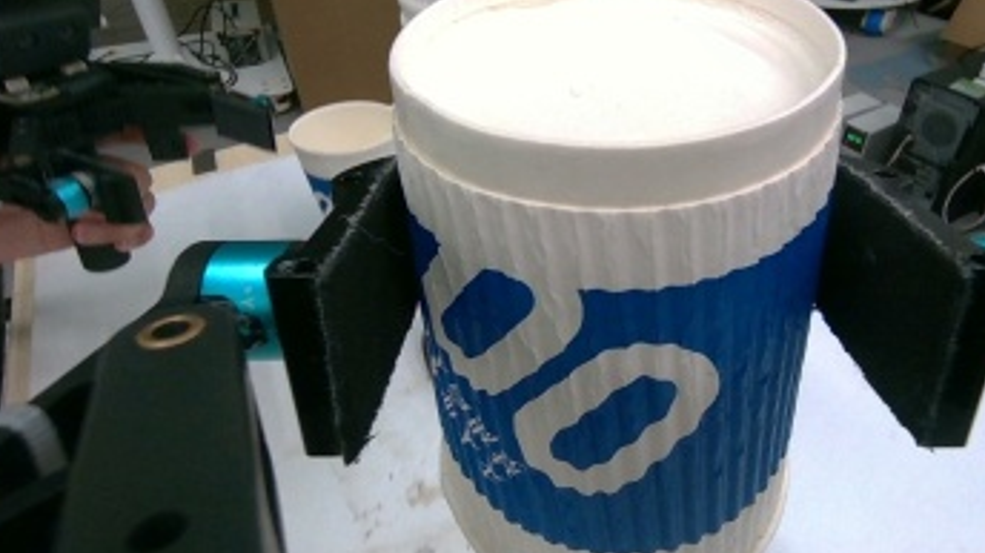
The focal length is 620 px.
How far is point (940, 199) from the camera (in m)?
1.476
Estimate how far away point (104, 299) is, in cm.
43.4
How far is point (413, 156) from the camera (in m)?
0.074
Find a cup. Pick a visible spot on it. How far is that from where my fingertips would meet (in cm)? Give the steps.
Where the fingertips would meet: pixel (613, 267), depth: about 11.2 cm
Cup: pixel (617, 87), depth: about 7.5 cm
Forward = object depth - fingertip depth = 7.5 - 11.2 = -3.7 cm
Right of the fingertips: about -0.2 cm
Down from the fingertips: about -2.4 cm
Straight-line distance = sqrt(forward^2 + right^2 + down^2) = sqrt((-3.7)^2 + (-0.2)^2 + (-2.4)^2) = 4.4 cm
